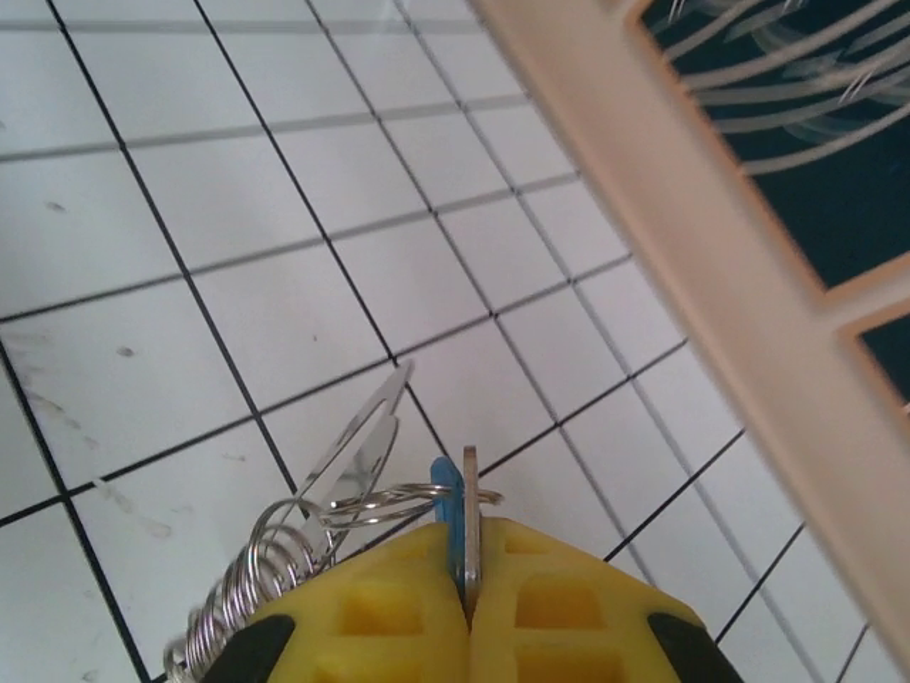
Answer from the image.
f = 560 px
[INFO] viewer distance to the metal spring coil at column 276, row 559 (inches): 11.9
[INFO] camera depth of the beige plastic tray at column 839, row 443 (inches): 20.2
